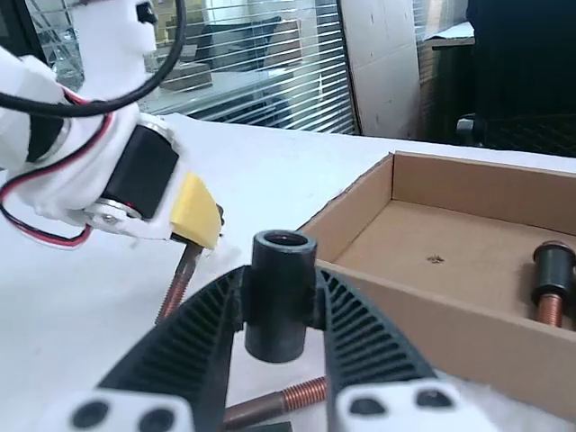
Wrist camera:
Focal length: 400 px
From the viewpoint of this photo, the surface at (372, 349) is 9 centimeters away.
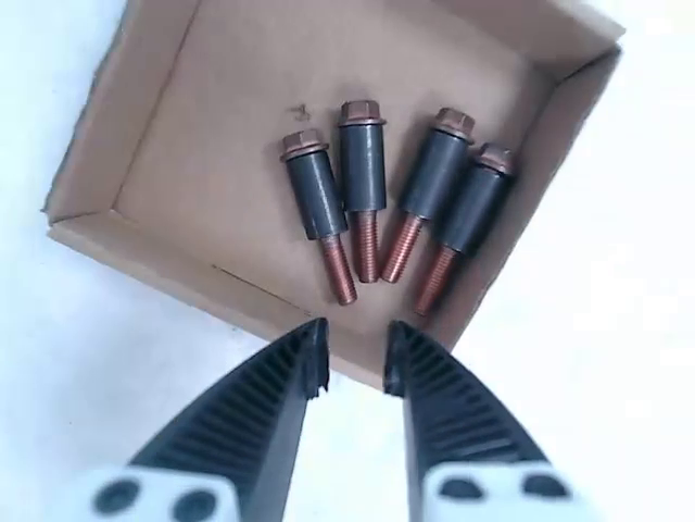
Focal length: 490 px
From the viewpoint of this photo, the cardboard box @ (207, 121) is 20 centimeters away.
